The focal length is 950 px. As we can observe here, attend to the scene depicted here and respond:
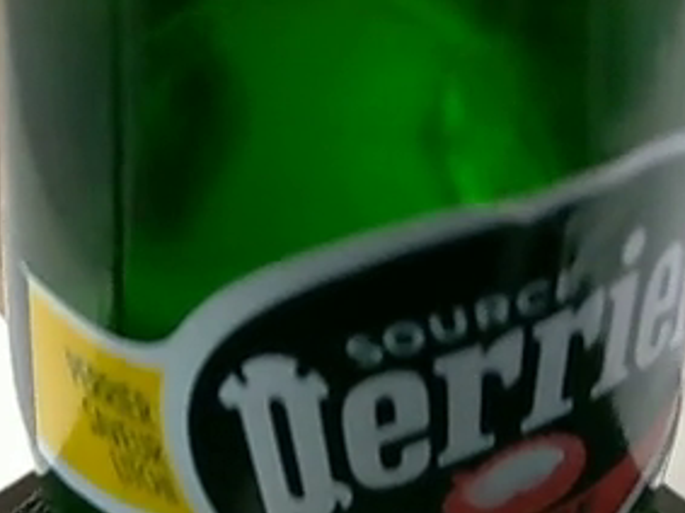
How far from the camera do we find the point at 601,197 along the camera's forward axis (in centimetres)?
7.0

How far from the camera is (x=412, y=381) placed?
69 millimetres

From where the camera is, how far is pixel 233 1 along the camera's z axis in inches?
2.55

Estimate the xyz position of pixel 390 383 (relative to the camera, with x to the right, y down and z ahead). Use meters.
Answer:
(0.004, 0.009, 0.069)

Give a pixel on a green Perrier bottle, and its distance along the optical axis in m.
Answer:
[349,199], 0.066 m

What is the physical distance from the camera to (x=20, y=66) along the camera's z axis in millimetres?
75

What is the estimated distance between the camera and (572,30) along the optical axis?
0.219 feet

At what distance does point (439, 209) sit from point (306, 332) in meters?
0.01

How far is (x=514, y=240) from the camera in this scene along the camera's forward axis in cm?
6.8

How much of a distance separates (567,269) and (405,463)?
1.9 cm

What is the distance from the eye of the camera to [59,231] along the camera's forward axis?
0.07 metres

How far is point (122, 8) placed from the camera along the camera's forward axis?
66 mm

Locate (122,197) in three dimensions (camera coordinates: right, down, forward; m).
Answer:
(-0.016, -0.004, 0.070)

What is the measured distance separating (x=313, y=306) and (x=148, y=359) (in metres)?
0.01
